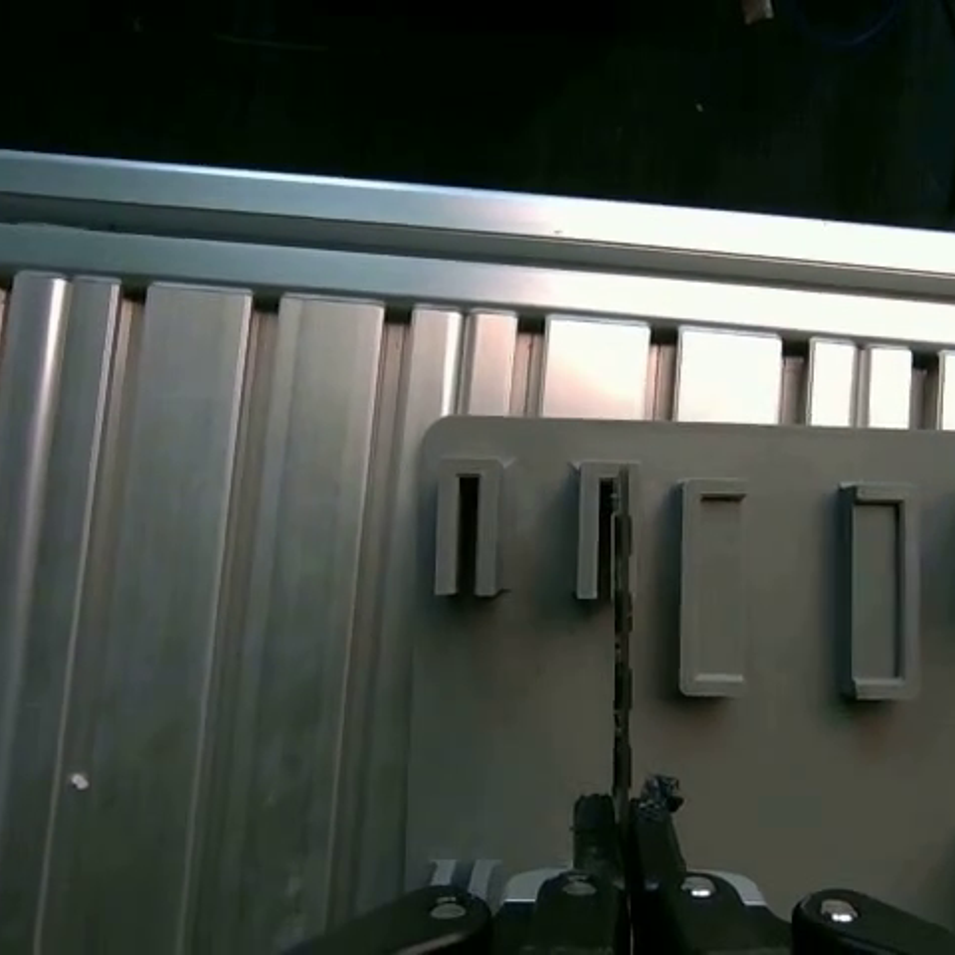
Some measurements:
**How far is the grey plastic holder at (878,655) from me, looking through this camera, in inches?**
Around 8.4 in.

**How wide do my fingers need to spread to hold the grey plastic holder at (878,655), in inches?**
Around 0.8 in.

**What is the true length of the grey plastic holder at (878,655), not its size in pixels, in inches?**
Around 2.3 in.

